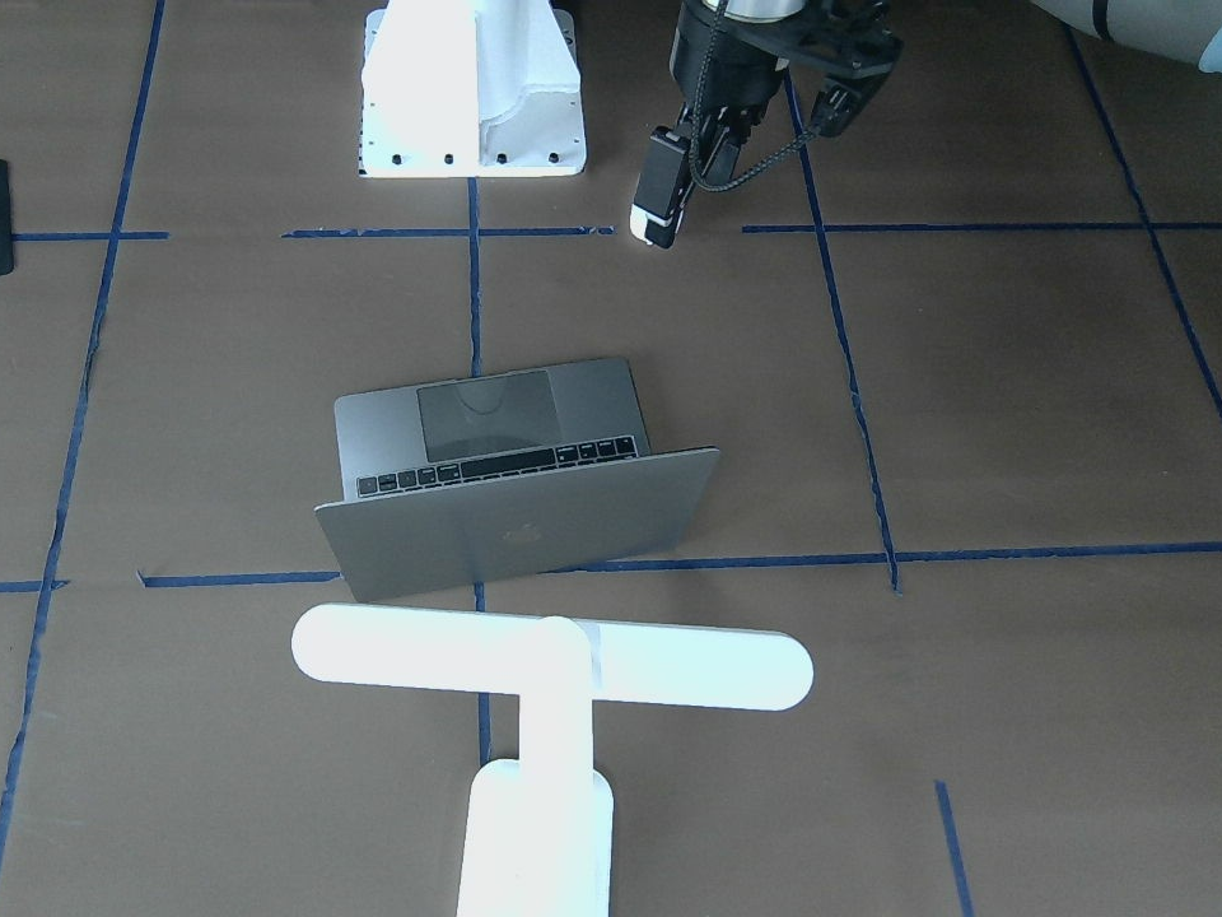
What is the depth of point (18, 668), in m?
0.781
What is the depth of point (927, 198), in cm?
105.4
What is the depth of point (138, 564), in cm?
82.4
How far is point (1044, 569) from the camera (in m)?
0.859
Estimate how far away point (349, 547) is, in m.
0.691
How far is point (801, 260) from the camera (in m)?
1.008
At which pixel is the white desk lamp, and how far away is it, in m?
(537, 823), 0.423 m
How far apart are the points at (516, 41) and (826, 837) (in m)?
0.863
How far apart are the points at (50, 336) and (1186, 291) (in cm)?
126.3
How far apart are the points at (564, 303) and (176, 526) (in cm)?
46.0
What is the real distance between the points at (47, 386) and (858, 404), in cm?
83.8
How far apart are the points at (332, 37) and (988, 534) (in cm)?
97.1
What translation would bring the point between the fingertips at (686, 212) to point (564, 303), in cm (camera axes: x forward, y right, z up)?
29.0, -8.5, -1.7
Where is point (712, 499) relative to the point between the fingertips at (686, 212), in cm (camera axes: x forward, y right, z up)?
20.3, 5.9, -22.9
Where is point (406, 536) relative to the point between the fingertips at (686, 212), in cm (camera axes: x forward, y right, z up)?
1.3, -21.7, -25.0
